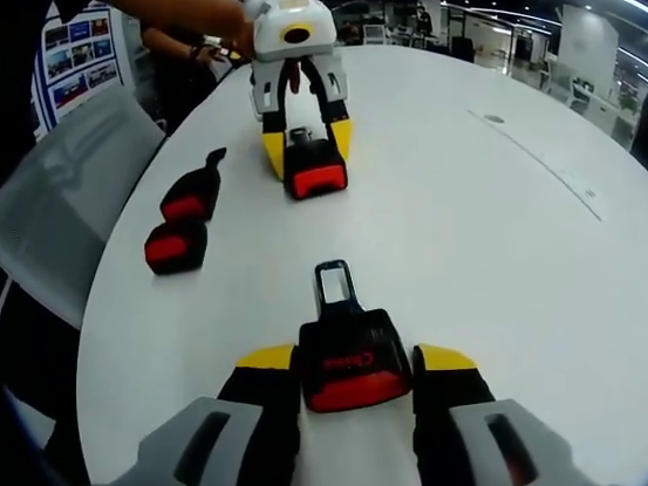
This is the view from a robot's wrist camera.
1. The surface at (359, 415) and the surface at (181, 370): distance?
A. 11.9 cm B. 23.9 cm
A. 11.9 cm
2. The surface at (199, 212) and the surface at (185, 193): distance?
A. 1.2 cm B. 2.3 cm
B. 2.3 cm
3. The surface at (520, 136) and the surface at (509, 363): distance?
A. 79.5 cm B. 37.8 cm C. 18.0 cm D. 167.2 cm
B. 37.8 cm
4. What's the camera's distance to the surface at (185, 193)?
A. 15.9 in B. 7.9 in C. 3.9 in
B. 7.9 in
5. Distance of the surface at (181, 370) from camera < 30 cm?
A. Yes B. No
A. Yes
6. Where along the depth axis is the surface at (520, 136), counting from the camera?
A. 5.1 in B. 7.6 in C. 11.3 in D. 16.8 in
C. 11.3 in
